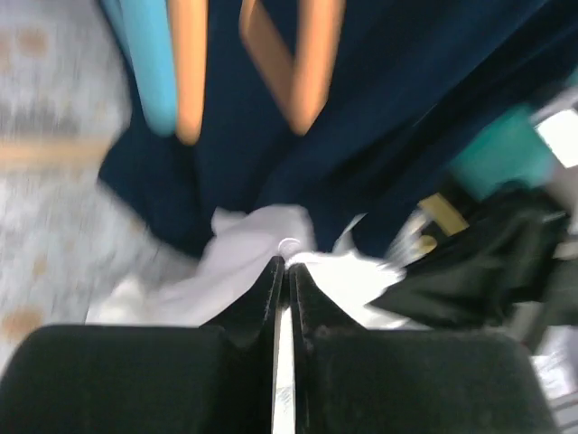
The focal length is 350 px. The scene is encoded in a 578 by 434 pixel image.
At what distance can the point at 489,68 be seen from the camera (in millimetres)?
207

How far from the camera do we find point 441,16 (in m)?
0.188

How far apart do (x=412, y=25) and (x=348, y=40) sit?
0.047 meters

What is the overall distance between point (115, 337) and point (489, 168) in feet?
1.145

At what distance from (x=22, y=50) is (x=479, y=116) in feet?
2.016

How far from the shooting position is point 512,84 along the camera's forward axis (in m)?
0.205

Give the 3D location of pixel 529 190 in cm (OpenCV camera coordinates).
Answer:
(14.0, -1.9, 20.4)

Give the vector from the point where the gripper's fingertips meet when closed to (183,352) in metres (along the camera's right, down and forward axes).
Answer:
(-0.006, -0.006, -0.116)

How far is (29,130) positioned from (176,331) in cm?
57.6

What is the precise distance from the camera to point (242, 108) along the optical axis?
32.6 cm

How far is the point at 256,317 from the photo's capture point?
8.5 centimetres

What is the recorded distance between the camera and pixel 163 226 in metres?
0.453

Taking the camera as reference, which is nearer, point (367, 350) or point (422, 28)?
point (367, 350)

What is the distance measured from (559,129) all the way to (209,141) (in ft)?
0.979

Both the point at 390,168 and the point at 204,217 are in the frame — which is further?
the point at 204,217

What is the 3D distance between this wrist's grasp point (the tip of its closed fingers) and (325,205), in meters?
0.225

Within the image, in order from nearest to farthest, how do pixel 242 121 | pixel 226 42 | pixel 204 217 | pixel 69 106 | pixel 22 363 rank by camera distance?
pixel 22 363 < pixel 226 42 < pixel 242 121 < pixel 204 217 < pixel 69 106

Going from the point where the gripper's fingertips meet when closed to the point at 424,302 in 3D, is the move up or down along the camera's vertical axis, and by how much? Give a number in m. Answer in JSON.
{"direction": "down", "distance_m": 0.036}

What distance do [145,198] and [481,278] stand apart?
0.392 meters

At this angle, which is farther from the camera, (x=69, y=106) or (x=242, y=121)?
(x=69, y=106)

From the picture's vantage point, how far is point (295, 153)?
0.320m

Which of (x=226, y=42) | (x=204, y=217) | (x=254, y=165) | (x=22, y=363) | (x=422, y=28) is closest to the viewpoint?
(x=22, y=363)

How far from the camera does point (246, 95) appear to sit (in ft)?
1.035

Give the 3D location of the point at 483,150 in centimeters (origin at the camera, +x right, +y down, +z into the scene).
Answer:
(17.3, -6.4, 31.4)

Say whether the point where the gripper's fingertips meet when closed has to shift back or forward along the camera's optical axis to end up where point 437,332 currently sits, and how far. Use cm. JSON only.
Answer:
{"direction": "back", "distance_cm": 11.5}

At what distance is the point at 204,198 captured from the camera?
432 mm

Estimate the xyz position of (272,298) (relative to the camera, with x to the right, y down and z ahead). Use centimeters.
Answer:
(-0.5, 2.2, 9.9)
